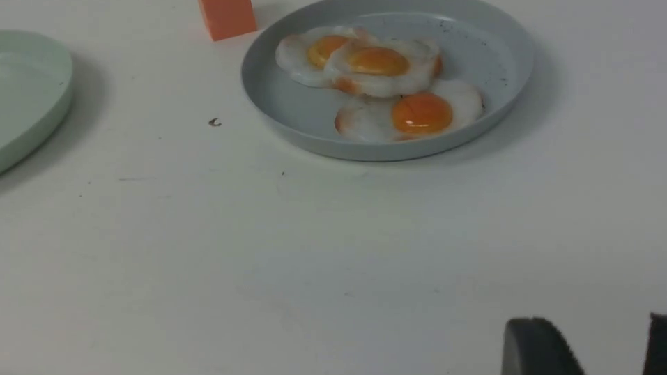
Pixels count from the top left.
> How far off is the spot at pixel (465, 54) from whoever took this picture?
47.5 centimetres.
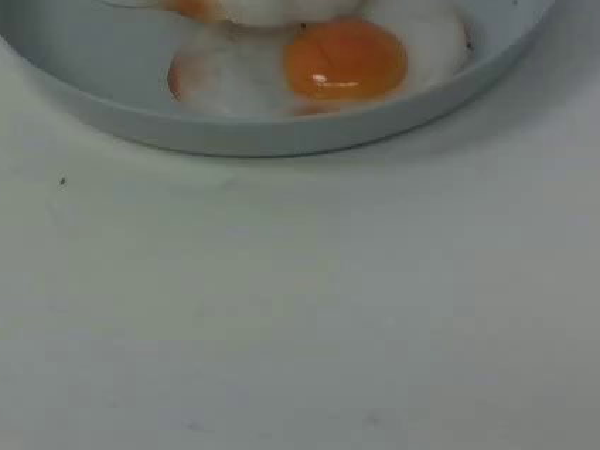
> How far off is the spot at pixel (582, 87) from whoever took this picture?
42.2 centimetres.
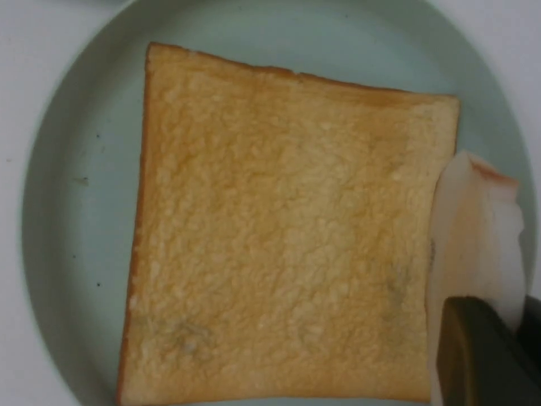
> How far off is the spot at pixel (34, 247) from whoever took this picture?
17.4 centimetres.
